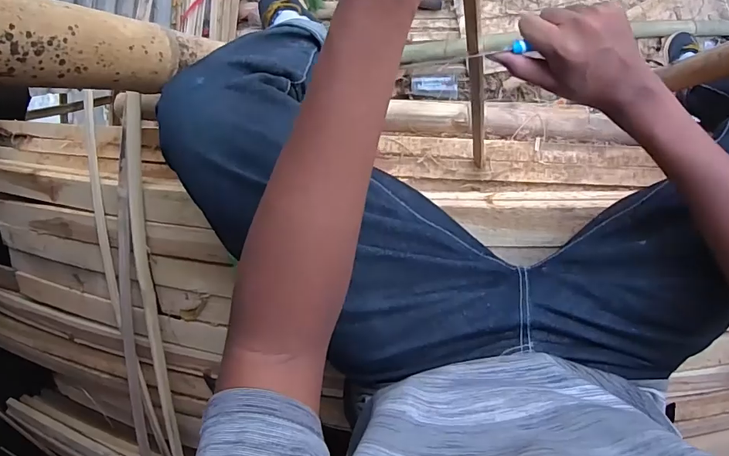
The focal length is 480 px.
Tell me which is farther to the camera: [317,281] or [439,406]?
[439,406]

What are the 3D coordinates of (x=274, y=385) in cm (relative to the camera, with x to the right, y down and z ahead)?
(-5.8, 10.3, 29.2)

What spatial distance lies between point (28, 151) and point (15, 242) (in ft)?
0.612

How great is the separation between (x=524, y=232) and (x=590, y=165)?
157 millimetres

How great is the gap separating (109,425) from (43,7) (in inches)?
38.34

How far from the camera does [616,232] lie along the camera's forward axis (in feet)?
1.371

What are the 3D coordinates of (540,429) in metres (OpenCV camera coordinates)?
(0.126, 0.159, 0.320)

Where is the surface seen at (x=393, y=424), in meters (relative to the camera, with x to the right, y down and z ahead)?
(0.019, 0.150, 0.338)

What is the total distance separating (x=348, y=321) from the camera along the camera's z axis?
1.493 ft

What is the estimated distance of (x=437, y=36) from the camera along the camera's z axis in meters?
1.213

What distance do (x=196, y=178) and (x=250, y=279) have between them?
154 millimetres

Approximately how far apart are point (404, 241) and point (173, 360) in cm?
51.6

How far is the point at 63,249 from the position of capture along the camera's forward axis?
743mm

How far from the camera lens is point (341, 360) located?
0.483 metres

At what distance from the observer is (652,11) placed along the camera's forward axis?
1.085 meters

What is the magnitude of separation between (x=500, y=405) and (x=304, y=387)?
6.34 inches

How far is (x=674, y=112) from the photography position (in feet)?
1.017

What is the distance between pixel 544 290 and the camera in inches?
17.47

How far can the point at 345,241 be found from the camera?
0.966 feet
